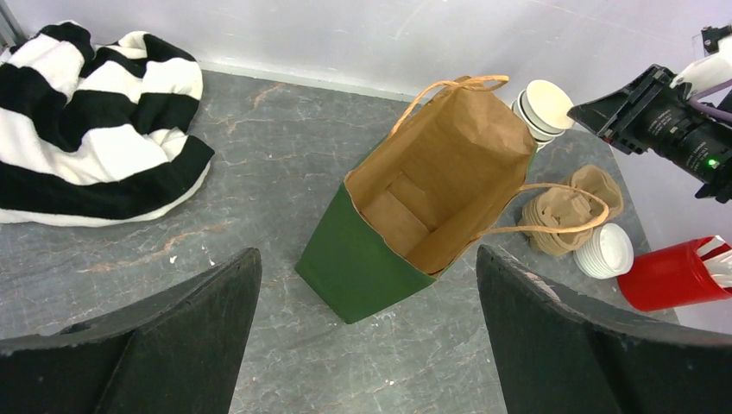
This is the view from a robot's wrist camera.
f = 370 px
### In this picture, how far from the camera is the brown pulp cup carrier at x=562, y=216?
26.4 inches

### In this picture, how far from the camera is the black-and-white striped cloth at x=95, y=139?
16.3 inches

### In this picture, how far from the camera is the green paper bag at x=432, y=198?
22.6 inches

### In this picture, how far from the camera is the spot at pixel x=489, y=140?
17.0 inches

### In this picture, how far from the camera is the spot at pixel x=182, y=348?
3.4 inches

